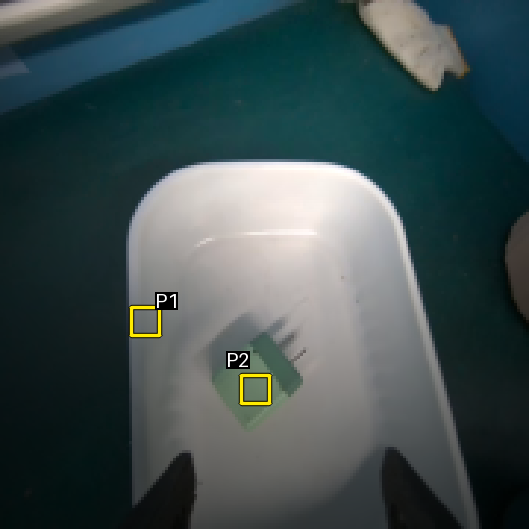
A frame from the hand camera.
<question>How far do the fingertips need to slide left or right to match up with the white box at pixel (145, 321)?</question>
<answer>The lateral shift required before the jaws line up with the white box at pixel (145, 321) is 73 millimeters to the left.</answer>
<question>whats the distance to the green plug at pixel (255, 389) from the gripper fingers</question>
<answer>From the fingertips, the distance to the green plug at pixel (255, 389) comes to 89 millimeters.</answer>
